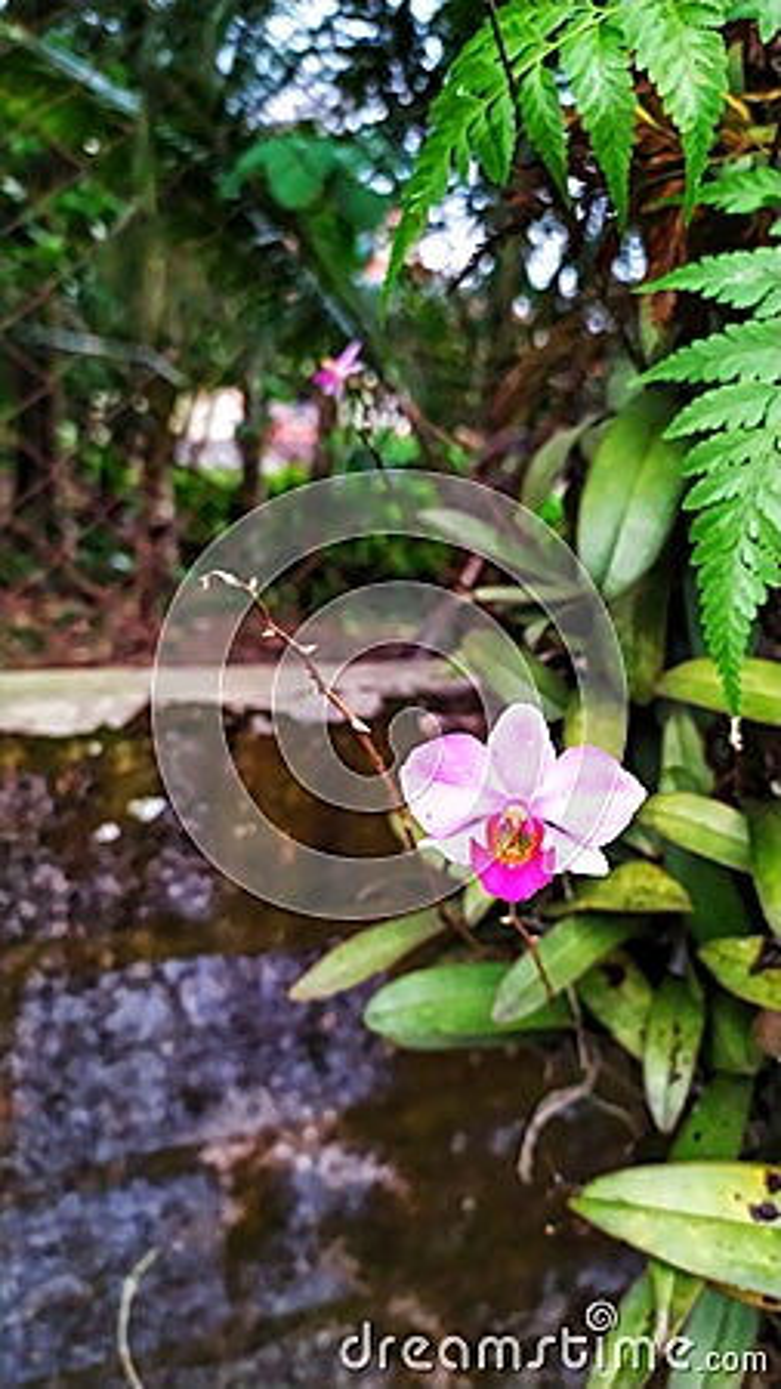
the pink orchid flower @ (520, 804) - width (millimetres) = 48
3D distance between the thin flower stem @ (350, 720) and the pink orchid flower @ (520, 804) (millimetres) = 45
